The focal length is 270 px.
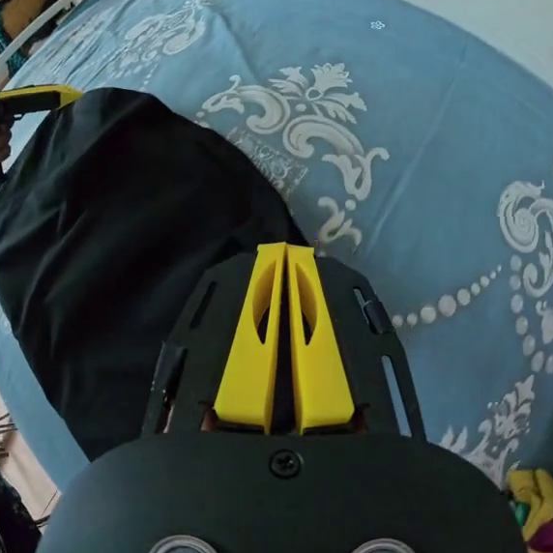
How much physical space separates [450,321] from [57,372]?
0.65 meters

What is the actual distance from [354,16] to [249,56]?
0.30m

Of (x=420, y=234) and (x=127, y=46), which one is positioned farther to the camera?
(x=127, y=46)

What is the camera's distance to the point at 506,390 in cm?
30.1

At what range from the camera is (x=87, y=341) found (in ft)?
1.24

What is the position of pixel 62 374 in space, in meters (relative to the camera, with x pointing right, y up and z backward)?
(-0.376, -0.178, -0.376)

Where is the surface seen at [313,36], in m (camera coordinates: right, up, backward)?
(0.081, 0.545, -0.464)

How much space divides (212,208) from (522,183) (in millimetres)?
549

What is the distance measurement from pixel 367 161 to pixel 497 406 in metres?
0.44

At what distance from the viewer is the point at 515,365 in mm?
305

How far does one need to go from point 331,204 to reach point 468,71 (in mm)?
482

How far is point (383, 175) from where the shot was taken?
1.282 ft

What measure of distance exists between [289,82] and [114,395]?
0.64 metres

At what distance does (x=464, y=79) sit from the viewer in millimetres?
394

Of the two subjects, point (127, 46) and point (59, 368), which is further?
point (127, 46)

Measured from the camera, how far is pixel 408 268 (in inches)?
14.23

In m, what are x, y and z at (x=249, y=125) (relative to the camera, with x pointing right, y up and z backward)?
(-0.050, 0.271, -0.440)

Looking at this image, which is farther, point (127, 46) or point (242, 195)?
point (127, 46)

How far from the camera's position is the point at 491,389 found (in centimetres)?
30.6

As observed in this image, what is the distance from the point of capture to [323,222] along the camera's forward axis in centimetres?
39.1

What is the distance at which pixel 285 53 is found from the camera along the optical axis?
463 mm
